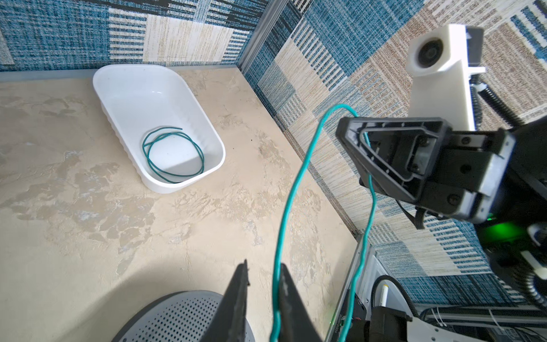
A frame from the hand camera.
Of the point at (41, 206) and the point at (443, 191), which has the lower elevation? It's the point at (41, 206).
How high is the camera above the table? The camera is at 382 mm.
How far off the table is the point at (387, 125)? Its height is 345 mm.
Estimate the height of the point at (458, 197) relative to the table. It's 355 mm up.
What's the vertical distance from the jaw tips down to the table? I'd estimate 293 mm.
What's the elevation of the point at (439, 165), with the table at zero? Its height is 353 mm.
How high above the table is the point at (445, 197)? Its height is 349 mm.
